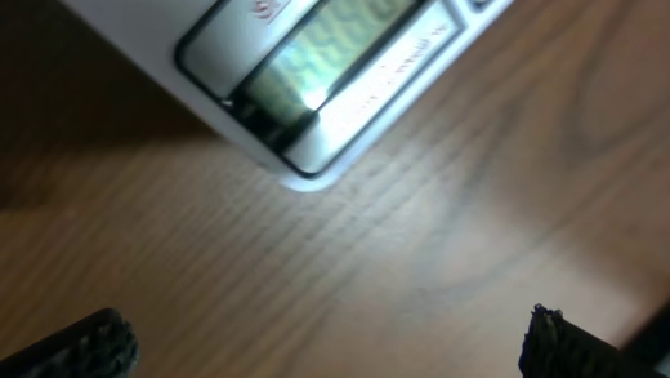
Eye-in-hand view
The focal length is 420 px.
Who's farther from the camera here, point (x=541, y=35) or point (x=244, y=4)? point (x=541, y=35)
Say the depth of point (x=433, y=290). approx. 188 mm
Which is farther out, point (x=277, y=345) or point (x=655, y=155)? point (x=655, y=155)
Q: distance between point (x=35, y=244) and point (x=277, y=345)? approx. 94 mm
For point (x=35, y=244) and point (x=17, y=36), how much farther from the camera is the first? approx. 20 mm
